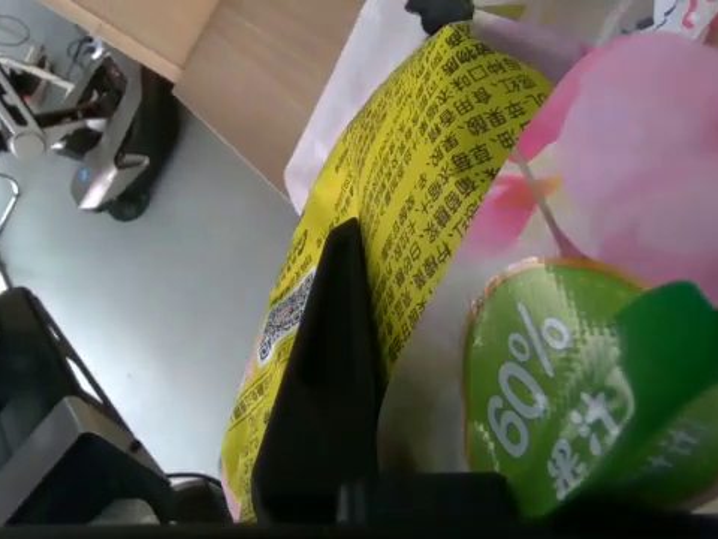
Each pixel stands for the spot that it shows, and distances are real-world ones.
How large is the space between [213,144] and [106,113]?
39.8 cm

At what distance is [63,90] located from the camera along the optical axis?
2079mm

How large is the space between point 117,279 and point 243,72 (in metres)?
1.512

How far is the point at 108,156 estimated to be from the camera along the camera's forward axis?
5.342ft

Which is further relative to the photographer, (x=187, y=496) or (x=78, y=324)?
(x=78, y=324)

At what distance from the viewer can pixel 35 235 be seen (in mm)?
2250

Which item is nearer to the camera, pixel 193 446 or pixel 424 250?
pixel 424 250

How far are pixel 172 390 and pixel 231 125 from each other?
1245 mm

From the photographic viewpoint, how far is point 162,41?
0.626 metres

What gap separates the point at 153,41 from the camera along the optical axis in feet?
2.033

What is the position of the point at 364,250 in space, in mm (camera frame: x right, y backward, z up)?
(1, -109, 4)

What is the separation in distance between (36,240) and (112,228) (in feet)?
2.024

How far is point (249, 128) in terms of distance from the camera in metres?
0.558

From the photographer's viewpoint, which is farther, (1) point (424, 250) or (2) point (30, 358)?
(2) point (30, 358)

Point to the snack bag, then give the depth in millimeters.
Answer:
(461, 195), 88 millimeters

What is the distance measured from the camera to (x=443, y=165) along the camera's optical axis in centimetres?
9.3

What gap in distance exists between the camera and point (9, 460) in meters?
0.442

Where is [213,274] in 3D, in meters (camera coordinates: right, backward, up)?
(-0.479, -1.583, -0.017)
